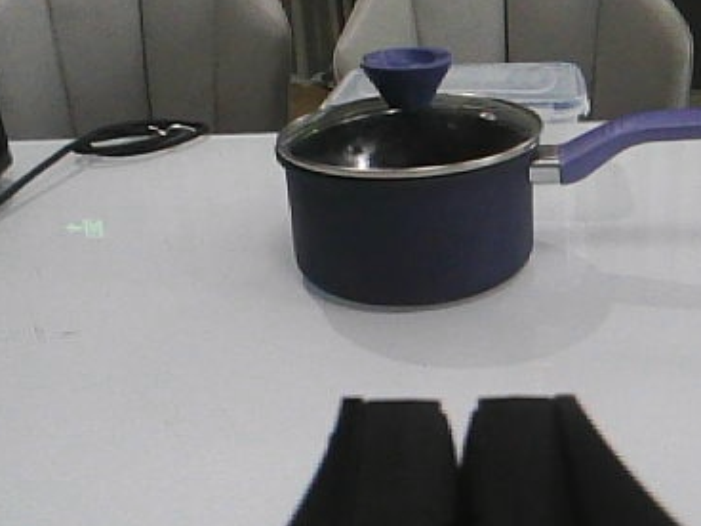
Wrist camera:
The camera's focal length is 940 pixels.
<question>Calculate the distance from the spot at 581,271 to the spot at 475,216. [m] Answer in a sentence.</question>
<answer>The real-world distance between the spot at 581,271 and the spot at 475,216 is approximately 0.098 m.</answer>
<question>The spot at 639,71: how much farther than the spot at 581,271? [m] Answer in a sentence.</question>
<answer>The spot at 639,71 is farther from the camera than the spot at 581,271 by 0.629 m.</answer>
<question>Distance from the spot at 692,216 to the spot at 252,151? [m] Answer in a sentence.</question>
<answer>Measured point to point, the spot at 252,151 and the spot at 692,216 are 0.403 m apart.</answer>
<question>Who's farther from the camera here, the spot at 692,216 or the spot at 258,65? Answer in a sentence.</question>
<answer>Between the spot at 258,65 and the spot at 692,216, the one that lies farther from the camera is the spot at 258,65.</answer>
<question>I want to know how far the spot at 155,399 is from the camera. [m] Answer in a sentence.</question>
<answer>The z-distance from the camera to the spot at 155,399 is 0.512 m.</answer>
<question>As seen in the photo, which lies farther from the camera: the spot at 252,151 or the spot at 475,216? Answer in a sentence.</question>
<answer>Ranking the spot at 252,151 and the spot at 475,216 by depth, the farther comes out as the spot at 252,151.</answer>
